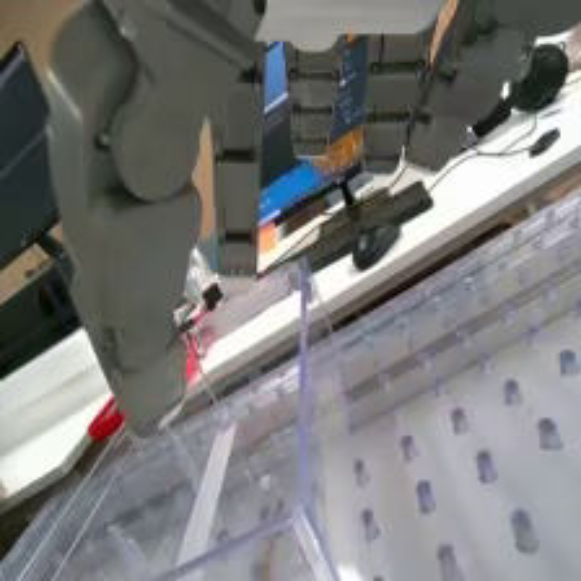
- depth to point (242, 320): 26.8 cm
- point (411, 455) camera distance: 15.7 cm
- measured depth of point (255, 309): 26.6 cm
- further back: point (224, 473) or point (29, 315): point (29, 315)
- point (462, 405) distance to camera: 16.4 cm
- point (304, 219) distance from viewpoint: 123.0 cm
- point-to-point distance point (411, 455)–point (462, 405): 3.1 cm
